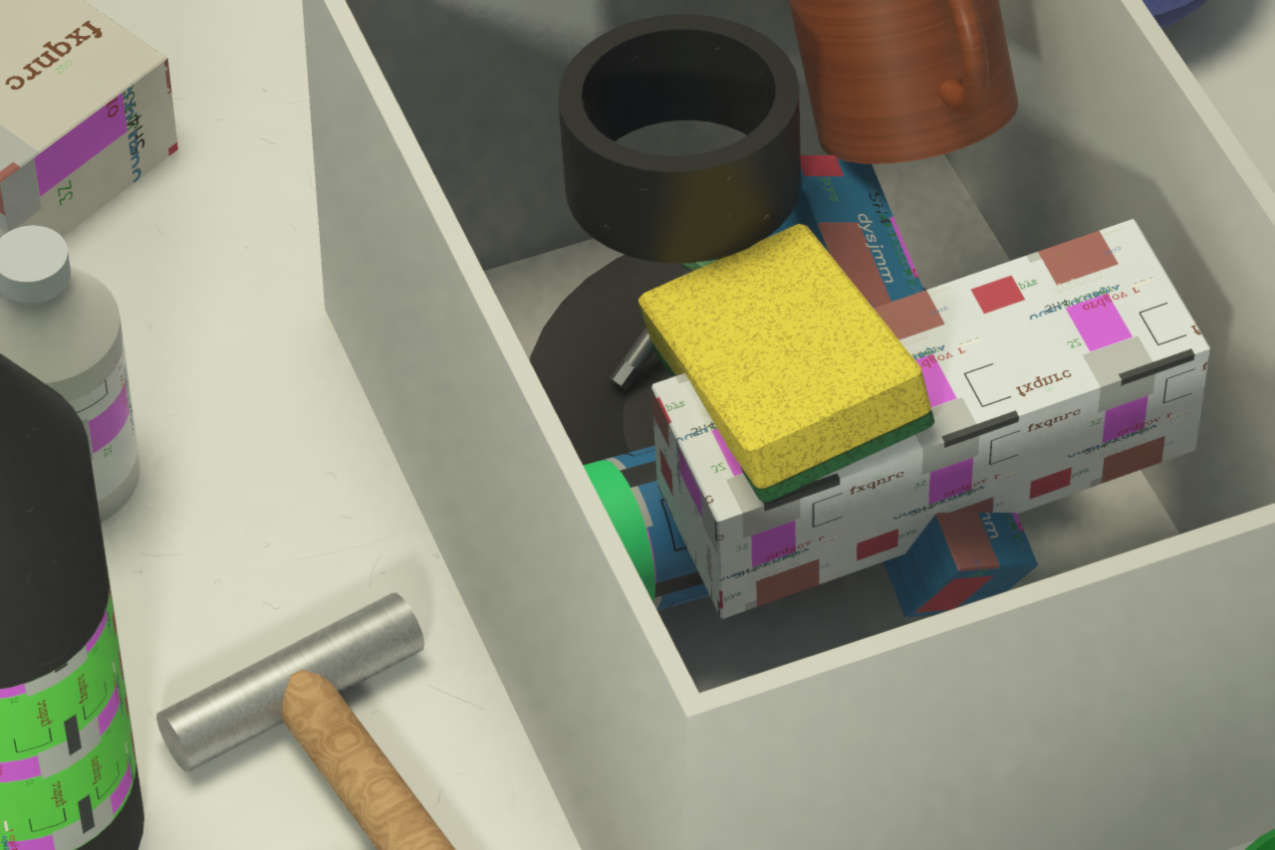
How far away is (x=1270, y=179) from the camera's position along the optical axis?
1.81m

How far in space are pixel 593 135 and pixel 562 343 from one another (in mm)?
195

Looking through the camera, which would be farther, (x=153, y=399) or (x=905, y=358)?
(x=153, y=399)

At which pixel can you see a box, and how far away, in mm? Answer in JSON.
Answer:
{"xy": [1004, 435], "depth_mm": 1520}

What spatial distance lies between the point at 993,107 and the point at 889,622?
0.715 ft

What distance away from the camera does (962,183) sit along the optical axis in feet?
5.93

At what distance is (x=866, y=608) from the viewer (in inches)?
65.19

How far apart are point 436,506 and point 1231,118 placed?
0.44m

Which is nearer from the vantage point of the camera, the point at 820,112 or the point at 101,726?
the point at 101,726

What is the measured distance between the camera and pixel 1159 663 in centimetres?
145.5

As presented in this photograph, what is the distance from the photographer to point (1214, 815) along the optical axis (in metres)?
1.56

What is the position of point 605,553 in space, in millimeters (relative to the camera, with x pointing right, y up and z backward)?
(-11, -45, -1400)

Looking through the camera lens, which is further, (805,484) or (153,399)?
(153,399)

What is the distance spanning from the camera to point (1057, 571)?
1669 millimetres

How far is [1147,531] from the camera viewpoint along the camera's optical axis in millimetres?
1683

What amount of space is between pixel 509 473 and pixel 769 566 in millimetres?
108

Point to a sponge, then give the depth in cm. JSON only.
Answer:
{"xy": [788, 361], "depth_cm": 150.7}

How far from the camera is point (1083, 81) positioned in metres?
1.64

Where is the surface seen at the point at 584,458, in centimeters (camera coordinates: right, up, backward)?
(-2.3, -1.4, -168.8)
